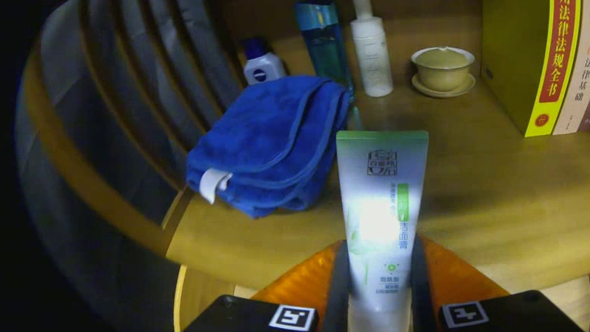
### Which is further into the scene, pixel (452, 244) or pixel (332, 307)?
pixel (452, 244)

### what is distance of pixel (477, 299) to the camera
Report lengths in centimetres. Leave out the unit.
6.3

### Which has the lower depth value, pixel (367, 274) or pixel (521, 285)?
pixel (367, 274)

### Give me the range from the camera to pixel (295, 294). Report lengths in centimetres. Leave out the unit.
9.8

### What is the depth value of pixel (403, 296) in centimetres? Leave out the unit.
11.2

